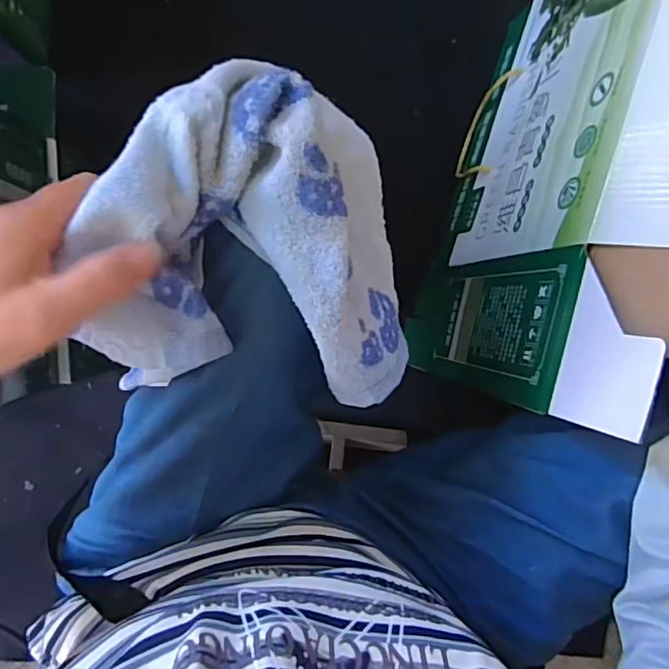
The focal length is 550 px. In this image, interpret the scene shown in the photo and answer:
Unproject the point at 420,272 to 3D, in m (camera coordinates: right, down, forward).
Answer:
(0.123, -0.088, 0.789)

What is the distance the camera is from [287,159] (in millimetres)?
285

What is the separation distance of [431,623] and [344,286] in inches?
7.68

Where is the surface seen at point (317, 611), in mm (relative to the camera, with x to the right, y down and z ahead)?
(-9, 148, 296)

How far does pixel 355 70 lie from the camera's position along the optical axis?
752mm

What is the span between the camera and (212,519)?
1.336 ft

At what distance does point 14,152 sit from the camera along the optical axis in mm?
514

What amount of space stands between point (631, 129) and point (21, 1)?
673mm

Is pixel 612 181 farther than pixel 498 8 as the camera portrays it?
No

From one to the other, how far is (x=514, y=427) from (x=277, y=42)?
58.9 centimetres

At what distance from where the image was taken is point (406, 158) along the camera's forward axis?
0.768 meters

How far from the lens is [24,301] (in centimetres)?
23.0

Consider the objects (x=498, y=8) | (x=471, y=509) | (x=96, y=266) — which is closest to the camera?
(x=96, y=266)

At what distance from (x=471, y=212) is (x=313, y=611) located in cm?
50.4

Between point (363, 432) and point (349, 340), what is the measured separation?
0.428 meters

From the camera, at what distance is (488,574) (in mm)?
431

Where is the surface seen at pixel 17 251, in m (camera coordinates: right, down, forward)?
(-0.138, -0.036, 0.241)

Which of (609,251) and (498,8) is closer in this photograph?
(609,251)

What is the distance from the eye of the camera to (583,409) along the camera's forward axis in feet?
1.233

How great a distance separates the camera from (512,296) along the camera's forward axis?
1.653 ft

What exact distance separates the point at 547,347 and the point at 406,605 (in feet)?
0.730

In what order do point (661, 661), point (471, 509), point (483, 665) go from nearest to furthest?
point (483, 665) → point (661, 661) → point (471, 509)

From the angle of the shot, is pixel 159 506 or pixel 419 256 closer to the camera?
pixel 159 506
